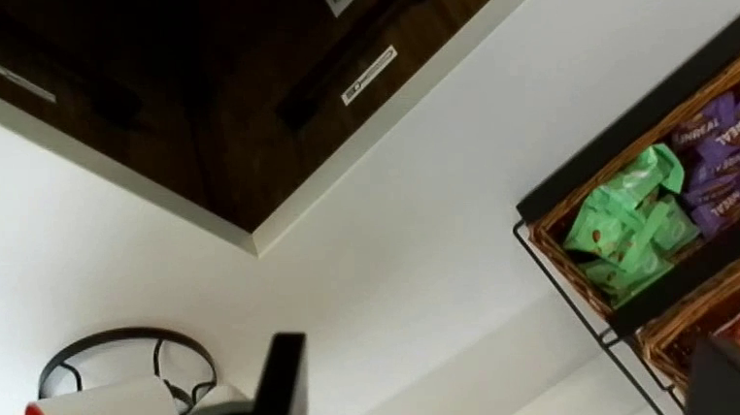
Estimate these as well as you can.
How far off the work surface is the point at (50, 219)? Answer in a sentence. Its height is 0 mm.
